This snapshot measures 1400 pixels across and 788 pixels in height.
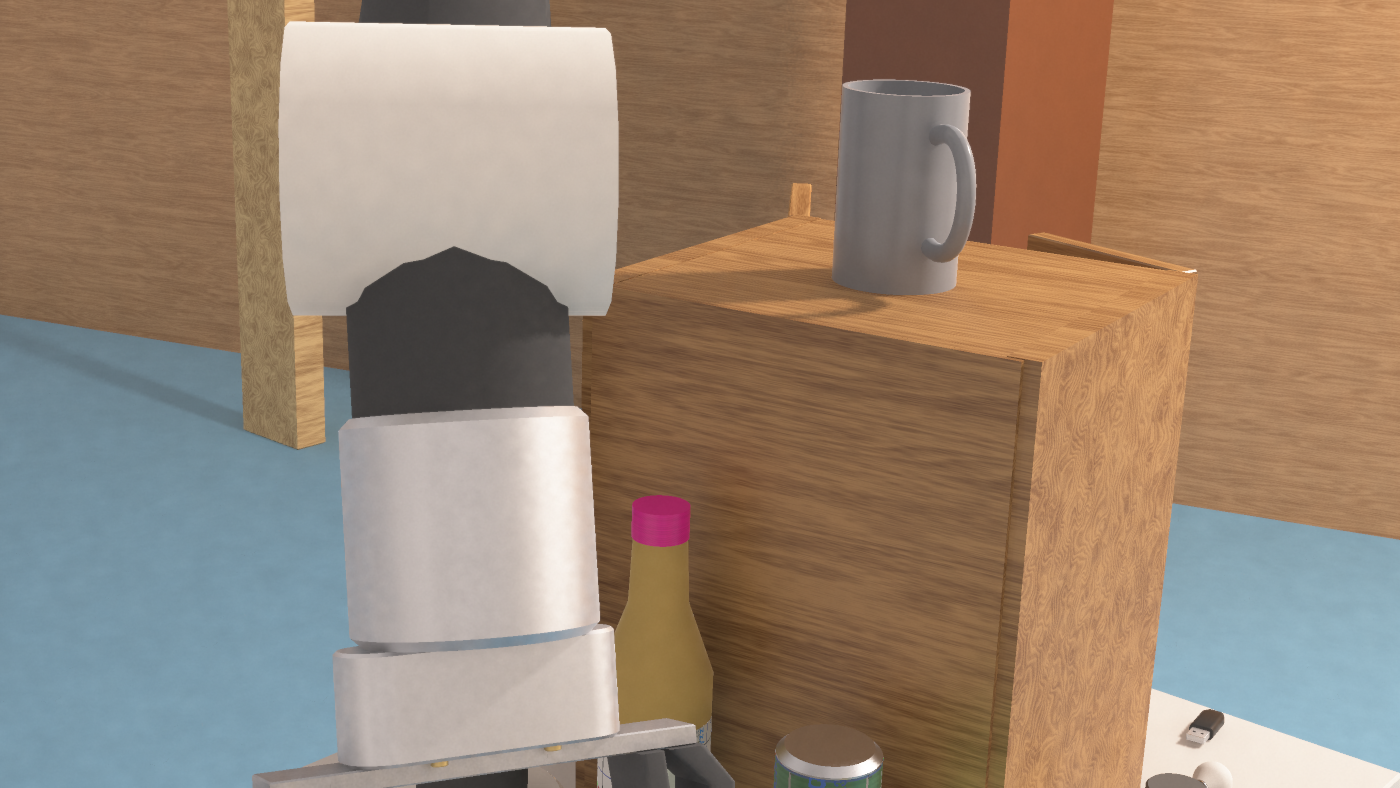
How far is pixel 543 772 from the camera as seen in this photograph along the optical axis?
3.553ft

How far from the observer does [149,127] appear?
4690mm

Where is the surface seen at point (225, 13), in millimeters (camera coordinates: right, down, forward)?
(-1152, -923, 4514)

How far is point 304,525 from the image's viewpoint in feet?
11.82

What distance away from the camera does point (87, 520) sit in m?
3.59

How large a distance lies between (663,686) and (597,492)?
0.416 feet

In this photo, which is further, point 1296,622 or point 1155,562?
point 1296,622

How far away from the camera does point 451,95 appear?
1.636 feet

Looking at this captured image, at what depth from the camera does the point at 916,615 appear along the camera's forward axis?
3.069 ft

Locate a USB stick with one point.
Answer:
(1205, 726)

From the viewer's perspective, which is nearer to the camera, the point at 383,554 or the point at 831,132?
the point at 383,554

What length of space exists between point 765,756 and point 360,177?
1.923 feet

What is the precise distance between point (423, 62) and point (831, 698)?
0.55 meters

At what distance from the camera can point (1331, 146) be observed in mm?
3594

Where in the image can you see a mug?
[902,186]

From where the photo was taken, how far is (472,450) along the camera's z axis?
49.8cm

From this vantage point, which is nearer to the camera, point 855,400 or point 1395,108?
point 855,400

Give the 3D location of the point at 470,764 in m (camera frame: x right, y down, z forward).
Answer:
(-0.064, 0.103, 0.519)

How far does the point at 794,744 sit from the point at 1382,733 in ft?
7.41
